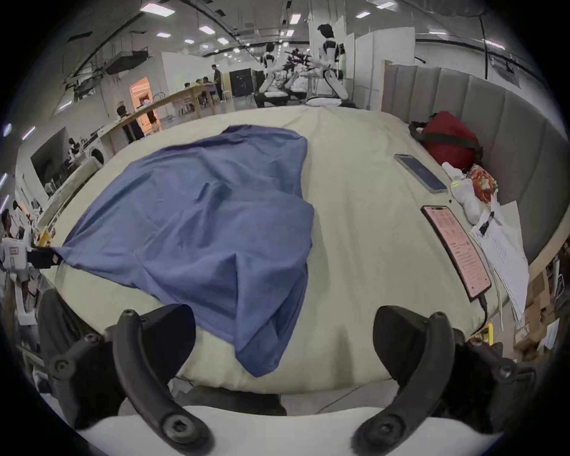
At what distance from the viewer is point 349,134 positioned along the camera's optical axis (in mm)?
427

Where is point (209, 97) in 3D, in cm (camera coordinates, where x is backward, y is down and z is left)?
(-169.1, -178.4, 103.1)

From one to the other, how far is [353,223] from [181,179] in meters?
0.32

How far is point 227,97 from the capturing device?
5.13m

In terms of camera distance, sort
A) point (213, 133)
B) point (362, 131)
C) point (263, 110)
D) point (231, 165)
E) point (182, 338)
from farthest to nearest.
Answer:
point (263, 110), point (213, 133), point (362, 131), point (231, 165), point (182, 338)

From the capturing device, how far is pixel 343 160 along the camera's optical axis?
1.010ft

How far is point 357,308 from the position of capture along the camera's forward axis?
13.1cm

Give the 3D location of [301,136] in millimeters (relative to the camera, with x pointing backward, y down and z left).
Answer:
(-372, -223, -40)

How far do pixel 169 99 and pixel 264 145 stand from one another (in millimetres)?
1915

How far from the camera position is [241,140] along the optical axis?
36.9 cm

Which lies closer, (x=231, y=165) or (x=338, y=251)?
(x=338, y=251)

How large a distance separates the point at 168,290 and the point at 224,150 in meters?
0.32

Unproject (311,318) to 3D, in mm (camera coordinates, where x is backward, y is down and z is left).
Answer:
(-129, 77, -23)

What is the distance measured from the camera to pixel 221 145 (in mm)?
374

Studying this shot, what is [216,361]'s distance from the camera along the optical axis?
0.10 m

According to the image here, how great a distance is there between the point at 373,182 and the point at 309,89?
445.1 cm

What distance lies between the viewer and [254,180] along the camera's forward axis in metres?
0.25

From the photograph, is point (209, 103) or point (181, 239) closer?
point (181, 239)

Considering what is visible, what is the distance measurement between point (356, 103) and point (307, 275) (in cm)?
401.9

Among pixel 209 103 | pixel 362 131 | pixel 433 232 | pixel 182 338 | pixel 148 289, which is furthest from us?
pixel 209 103

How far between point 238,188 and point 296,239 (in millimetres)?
126

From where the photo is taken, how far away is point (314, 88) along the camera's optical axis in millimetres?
3007
